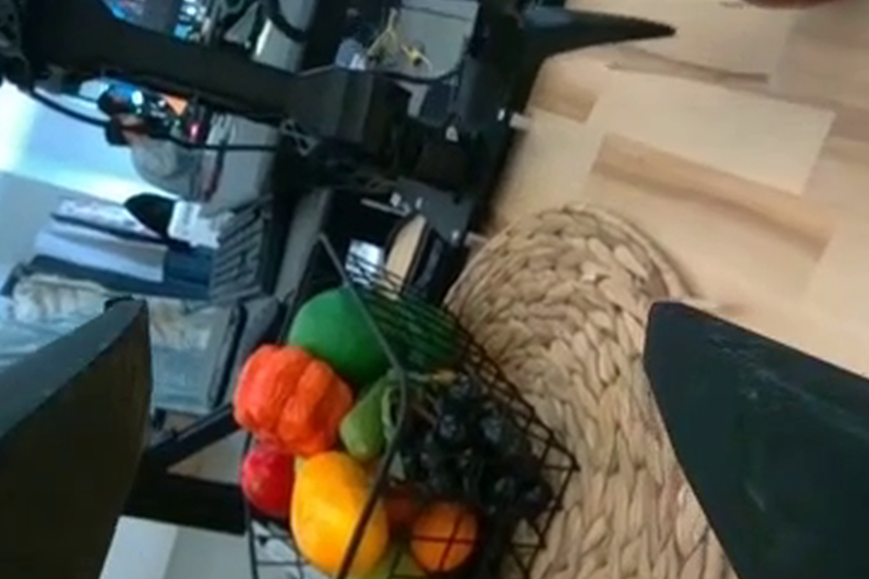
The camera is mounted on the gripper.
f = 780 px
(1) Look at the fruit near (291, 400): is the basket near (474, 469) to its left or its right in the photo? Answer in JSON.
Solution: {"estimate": "right"}
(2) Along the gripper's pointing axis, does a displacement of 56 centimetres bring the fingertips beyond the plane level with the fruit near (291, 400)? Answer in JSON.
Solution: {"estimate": true}
